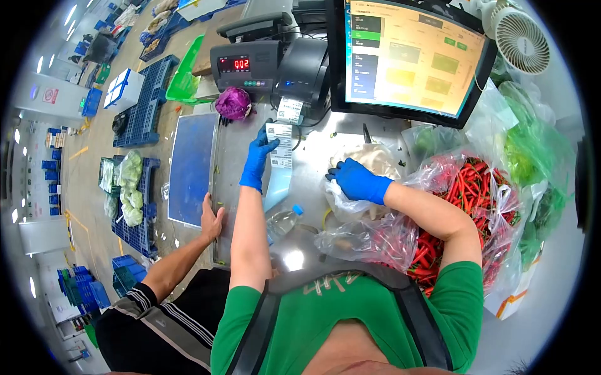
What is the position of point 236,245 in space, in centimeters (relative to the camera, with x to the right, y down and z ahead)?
(-12.9, 12.9, 39.1)

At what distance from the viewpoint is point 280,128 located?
0.451 meters

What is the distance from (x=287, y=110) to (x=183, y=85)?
1672mm

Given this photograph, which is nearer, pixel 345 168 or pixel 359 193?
pixel 359 193

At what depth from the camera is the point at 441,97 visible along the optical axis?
0.347 metres

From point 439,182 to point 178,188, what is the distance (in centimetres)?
109.9

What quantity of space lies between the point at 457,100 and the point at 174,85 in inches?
79.39

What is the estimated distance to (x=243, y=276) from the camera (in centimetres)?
33.1

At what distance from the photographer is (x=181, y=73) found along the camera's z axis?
133.9 cm

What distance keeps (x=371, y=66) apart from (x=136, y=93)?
2.738 metres

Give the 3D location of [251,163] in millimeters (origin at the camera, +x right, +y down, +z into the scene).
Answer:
(-113, -55, 467)

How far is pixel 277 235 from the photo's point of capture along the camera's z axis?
0.579m

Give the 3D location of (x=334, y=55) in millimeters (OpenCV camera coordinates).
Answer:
(79, -274, 334)

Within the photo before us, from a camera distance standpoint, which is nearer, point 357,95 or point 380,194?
point 380,194

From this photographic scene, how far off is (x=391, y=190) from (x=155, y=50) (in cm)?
333.9

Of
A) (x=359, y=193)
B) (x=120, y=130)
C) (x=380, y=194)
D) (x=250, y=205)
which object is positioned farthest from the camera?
(x=120, y=130)

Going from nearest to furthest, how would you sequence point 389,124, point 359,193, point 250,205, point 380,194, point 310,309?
point 310,309 → point 380,194 → point 359,193 → point 250,205 → point 389,124

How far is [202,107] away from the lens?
41.11 inches

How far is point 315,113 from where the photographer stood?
1.696 feet

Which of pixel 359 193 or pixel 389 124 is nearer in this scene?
pixel 359 193

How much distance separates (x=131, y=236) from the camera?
161.3cm

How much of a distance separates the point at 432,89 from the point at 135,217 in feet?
7.996

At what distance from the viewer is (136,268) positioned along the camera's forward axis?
74.11 inches
